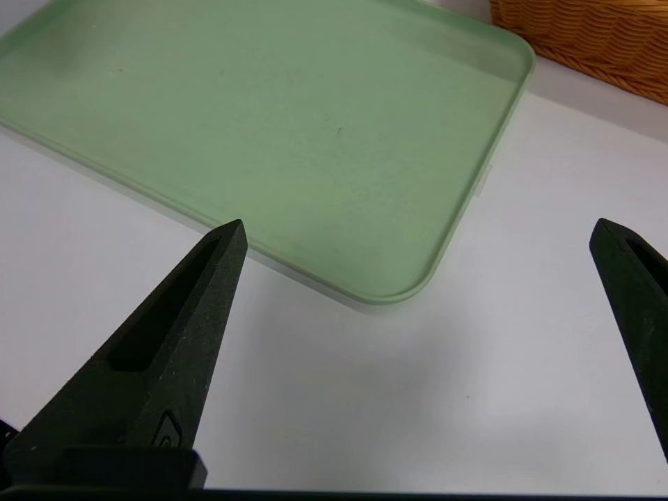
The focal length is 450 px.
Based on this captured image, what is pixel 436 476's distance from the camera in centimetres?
22.6

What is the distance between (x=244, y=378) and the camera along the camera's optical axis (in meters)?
0.26

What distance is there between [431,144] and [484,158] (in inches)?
1.56

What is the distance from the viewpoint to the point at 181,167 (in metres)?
0.32

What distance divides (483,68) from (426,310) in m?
0.22

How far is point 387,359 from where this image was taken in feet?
0.84

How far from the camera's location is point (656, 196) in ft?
0.97

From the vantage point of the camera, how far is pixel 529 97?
1.131 ft

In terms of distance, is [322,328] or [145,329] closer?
[145,329]

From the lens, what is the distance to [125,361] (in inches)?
3.16

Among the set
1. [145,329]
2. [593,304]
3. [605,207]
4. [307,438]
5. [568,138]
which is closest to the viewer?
[145,329]

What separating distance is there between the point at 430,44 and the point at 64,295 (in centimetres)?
32.6

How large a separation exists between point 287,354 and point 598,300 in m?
0.19

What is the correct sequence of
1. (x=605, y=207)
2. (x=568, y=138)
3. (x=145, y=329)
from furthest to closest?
1. (x=568, y=138)
2. (x=605, y=207)
3. (x=145, y=329)

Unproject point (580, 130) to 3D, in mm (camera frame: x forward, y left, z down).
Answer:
(327, -188, -92)

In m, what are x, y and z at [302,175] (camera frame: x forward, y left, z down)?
(0.316, 0.021, -0.052)

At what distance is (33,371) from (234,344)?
0.363ft

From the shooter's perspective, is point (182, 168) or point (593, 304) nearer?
point (593, 304)

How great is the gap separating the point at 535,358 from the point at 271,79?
0.28 m

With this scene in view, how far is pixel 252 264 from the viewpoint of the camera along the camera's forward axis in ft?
0.95

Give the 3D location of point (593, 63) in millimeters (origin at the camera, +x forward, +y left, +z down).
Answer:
(342, -208, -150)

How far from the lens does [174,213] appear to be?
1.014 feet

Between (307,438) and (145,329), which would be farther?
(307,438)
